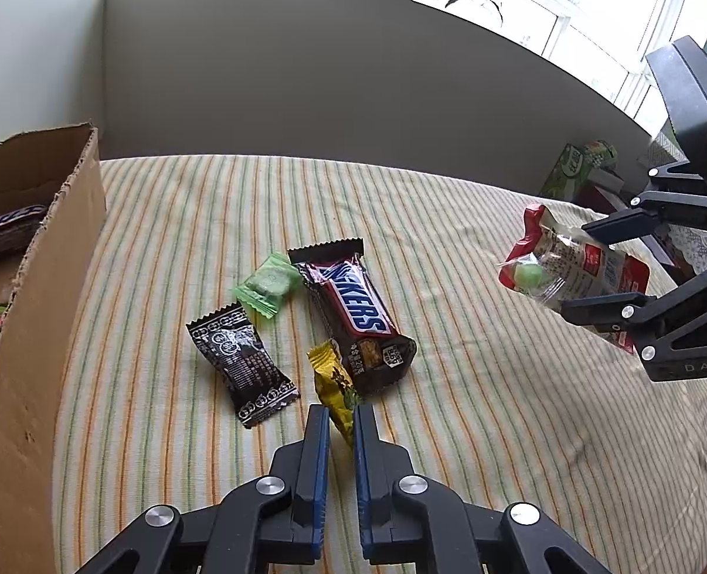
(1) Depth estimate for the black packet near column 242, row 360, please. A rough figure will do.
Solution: approx. 14cm
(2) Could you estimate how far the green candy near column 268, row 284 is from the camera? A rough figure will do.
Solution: approx. 18cm
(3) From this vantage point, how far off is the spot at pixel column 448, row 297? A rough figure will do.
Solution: approx. 21cm
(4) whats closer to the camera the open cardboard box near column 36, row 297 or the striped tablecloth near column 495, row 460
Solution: the open cardboard box
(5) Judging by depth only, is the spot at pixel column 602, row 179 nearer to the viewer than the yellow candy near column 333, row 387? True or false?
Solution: false
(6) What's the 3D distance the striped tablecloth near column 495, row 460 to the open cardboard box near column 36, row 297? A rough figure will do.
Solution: approx. 20cm
